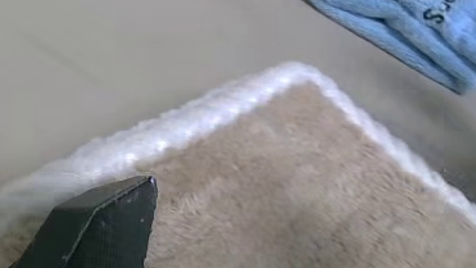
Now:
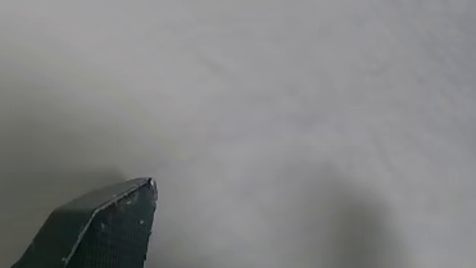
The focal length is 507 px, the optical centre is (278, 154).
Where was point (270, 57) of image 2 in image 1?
hidden
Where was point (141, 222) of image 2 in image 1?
on the gripper
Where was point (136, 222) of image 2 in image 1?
on the gripper
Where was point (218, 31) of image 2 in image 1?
hidden
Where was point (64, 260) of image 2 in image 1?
on the gripper
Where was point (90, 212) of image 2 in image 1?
on the gripper
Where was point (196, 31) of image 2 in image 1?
hidden
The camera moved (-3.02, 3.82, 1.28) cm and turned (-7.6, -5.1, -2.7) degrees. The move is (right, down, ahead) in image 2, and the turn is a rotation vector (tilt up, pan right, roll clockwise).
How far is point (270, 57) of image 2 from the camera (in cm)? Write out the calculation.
Same point in image 1: hidden, so can't triangulate
Estimated depth ≈ 15.6 cm
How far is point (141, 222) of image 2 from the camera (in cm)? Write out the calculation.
Same point in image 1: it moves with the camera, so can't triangulate
Estimated depth ≈ 9.5 cm
